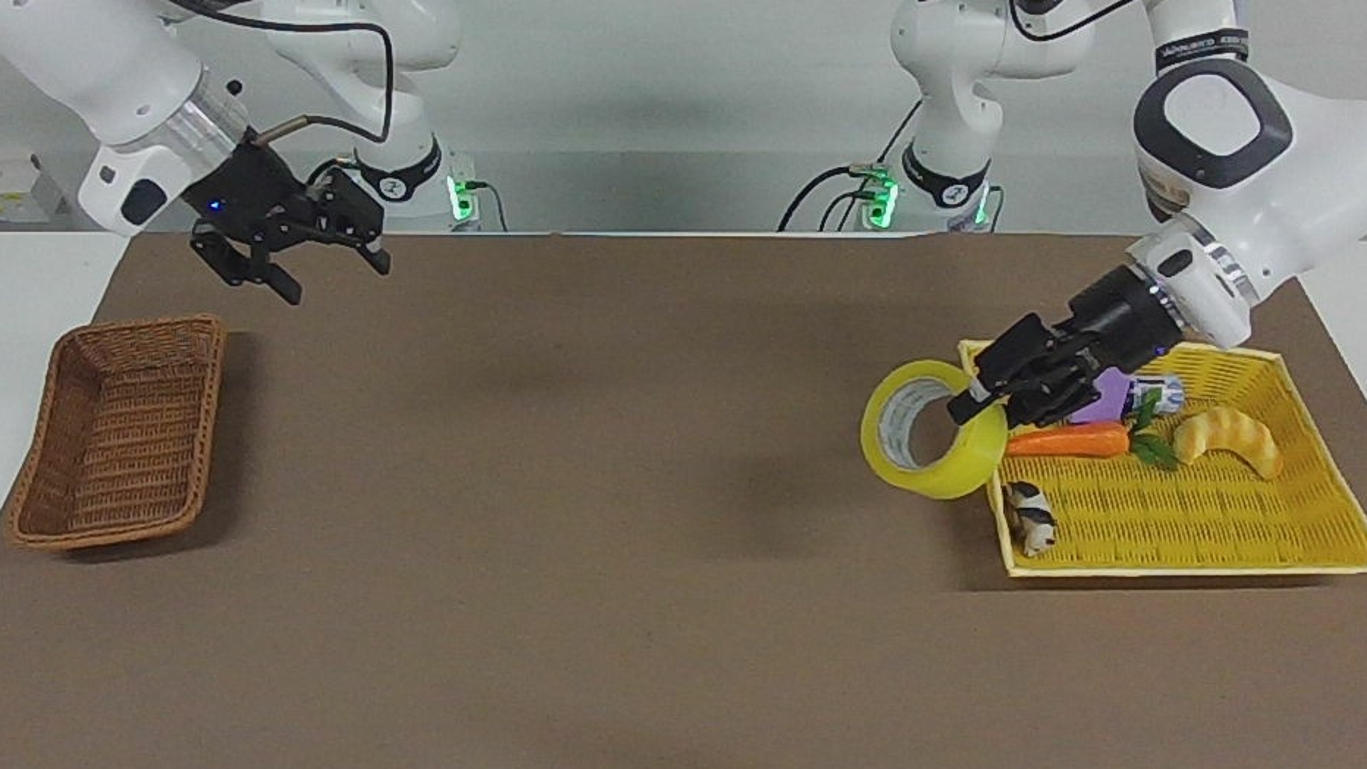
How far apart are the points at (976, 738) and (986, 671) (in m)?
0.069
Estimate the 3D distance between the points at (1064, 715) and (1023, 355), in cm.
40.3
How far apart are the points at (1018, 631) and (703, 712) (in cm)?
33.4
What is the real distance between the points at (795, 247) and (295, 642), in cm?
79.3
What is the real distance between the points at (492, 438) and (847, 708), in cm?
48.6
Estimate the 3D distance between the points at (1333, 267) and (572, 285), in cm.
103.8
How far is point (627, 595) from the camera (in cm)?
93.3
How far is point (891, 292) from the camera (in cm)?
119.2
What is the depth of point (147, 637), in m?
0.902
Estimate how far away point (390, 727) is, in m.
0.851
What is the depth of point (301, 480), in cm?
100.9
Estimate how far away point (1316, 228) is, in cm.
61.4
